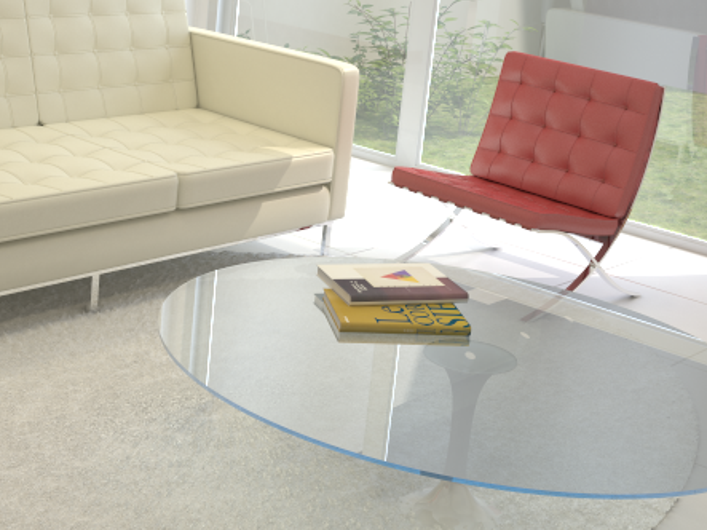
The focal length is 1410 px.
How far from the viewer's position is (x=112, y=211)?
4379mm

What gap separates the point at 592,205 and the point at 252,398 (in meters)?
2.44

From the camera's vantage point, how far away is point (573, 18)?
6.18m

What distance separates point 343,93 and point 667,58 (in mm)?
1602

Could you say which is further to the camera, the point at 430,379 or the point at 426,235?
the point at 426,235

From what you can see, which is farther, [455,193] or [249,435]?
[455,193]

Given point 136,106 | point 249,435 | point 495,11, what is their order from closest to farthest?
point 249,435 < point 136,106 < point 495,11

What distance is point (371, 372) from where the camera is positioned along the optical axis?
315 cm

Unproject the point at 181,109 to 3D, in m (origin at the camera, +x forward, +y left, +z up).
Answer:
(5.52, 0.68, 0.61)

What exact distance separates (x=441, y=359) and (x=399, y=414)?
1.18 ft

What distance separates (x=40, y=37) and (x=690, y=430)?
2.94 meters

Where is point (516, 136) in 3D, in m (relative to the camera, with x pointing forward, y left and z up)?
(5.35, -0.62, 0.49)

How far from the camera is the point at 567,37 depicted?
6.21m

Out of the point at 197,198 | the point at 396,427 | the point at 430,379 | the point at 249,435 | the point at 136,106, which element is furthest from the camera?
the point at 136,106

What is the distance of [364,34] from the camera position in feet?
22.8

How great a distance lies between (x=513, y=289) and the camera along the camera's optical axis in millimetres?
3848

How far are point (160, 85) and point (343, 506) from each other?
250 cm

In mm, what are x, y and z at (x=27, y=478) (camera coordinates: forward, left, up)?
(3372, 767, -500)

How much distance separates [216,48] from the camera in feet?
18.0

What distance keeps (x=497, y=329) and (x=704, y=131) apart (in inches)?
106

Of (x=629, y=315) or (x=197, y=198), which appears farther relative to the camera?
(x=197, y=198)

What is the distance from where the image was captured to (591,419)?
9.92 feet

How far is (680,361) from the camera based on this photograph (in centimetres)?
343
